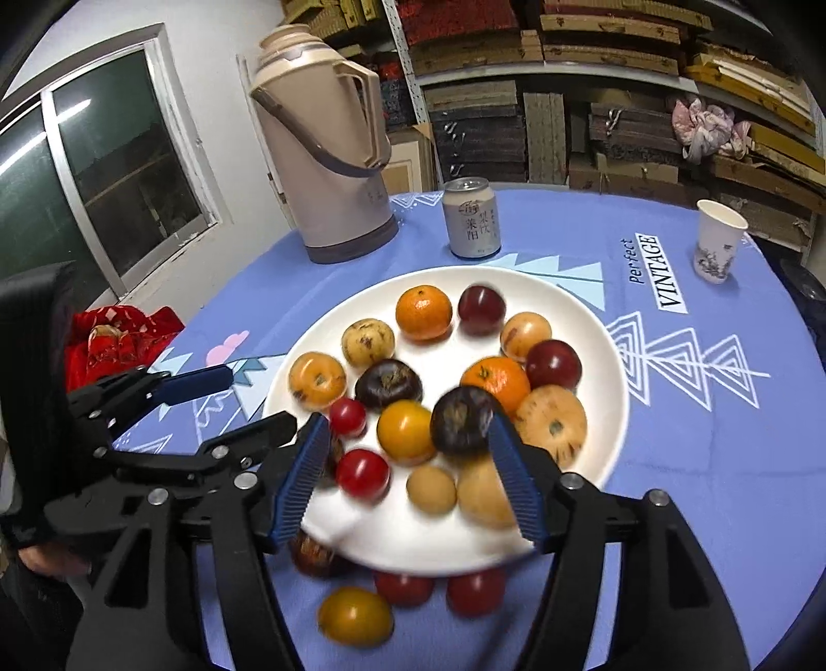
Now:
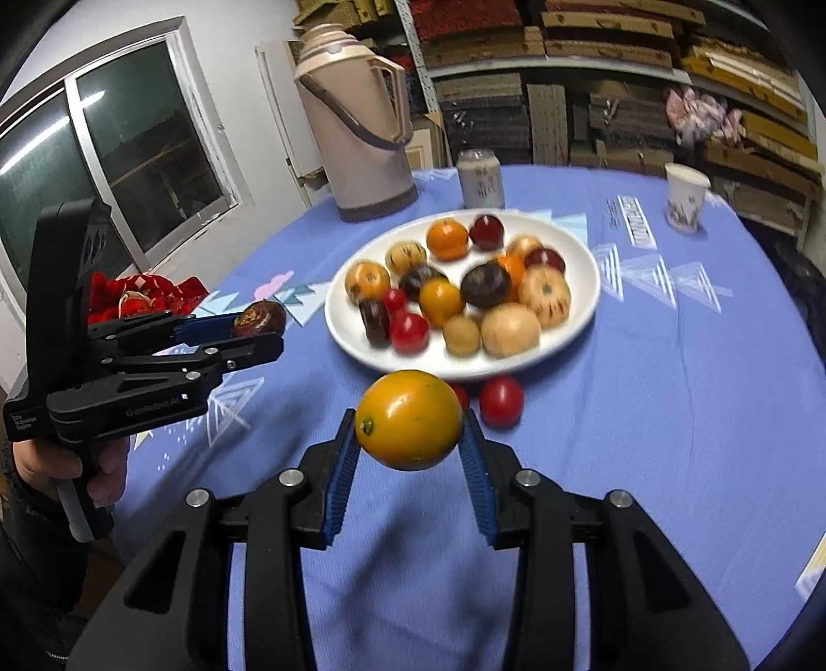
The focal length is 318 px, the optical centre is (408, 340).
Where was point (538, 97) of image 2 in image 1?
[534, 107]
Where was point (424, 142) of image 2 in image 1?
[412, 156]
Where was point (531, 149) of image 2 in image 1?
[527, 163]
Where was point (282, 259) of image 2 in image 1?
[240, 310]
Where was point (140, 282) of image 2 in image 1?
[110, 314]
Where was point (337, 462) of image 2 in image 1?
on the gripper
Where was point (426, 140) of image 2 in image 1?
[414, 153]
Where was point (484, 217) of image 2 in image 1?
[472, 289]
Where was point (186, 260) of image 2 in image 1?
[162, 284]
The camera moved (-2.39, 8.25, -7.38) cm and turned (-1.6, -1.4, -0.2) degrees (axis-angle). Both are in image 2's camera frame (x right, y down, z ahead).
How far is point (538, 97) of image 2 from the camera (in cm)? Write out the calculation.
Same point in image 1: (534, 107)
Lens distortion: too large to triangulate
Depth ~ 94.9 cm
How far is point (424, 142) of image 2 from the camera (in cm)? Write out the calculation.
Same point in image 1: (412, 156)
Lens distortion: too large to triangulate
Depth ~ 122.6 cm
